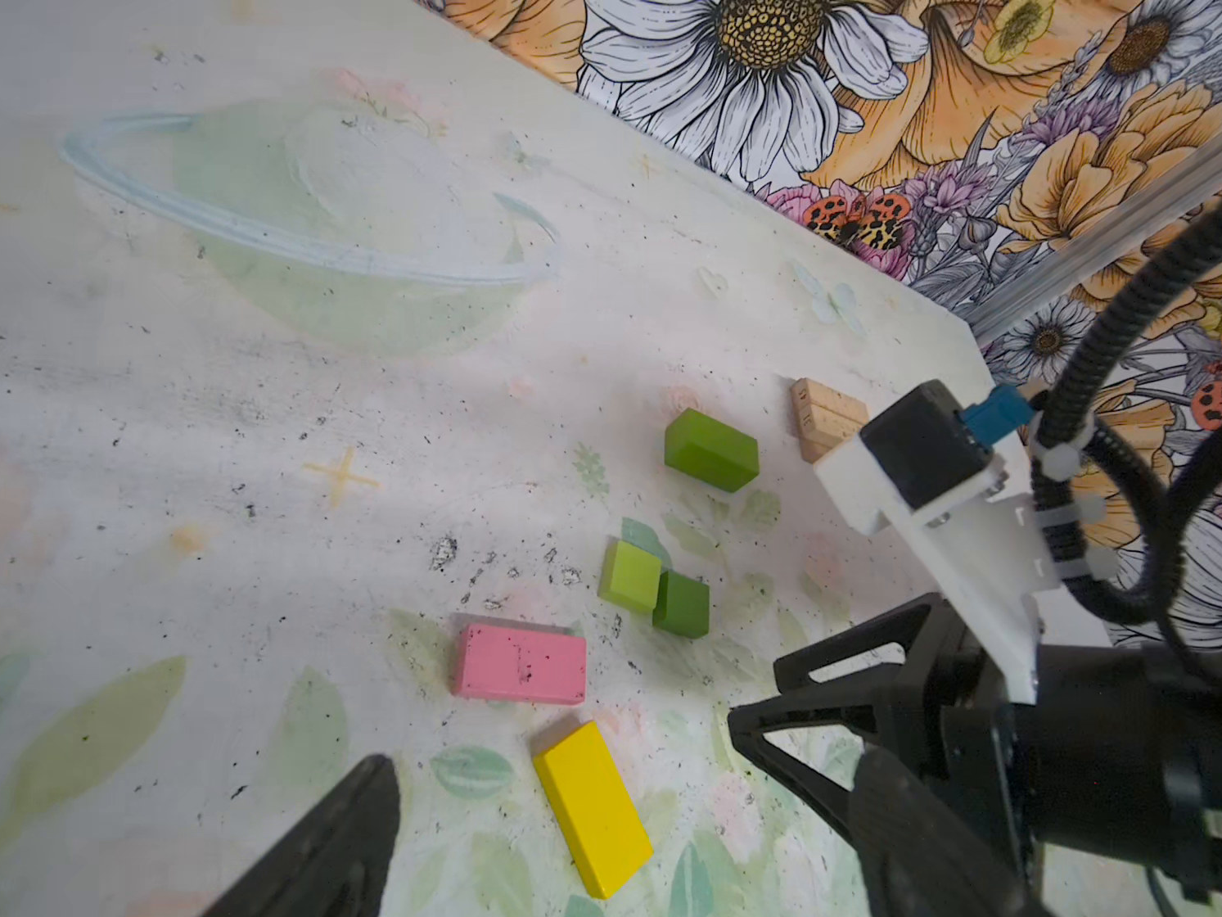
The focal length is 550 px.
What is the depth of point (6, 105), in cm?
26.3
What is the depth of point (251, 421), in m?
0.258
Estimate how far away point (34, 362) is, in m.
0.225
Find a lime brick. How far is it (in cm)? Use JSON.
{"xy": [711, 452], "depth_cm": 36.7}
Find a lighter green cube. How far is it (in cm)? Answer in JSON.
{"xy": [629, 581], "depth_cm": 30.7}
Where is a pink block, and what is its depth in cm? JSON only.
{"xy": [526, 666], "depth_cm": 25.8}
